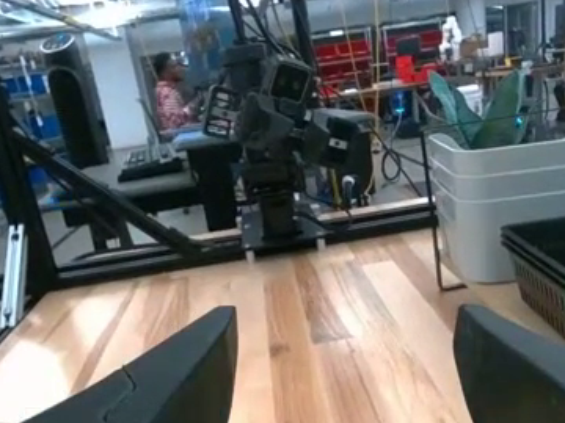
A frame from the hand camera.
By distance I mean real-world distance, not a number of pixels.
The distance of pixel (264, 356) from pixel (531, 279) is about 26.6cm.
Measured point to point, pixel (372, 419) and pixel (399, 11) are 449.4cm apart.
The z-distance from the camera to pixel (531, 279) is 47.0cm.
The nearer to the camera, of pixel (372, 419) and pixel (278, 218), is pixel (372, 419).
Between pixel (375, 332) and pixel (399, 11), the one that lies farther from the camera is pixel (399, 11).
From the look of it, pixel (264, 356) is 48.0cm from the camera.
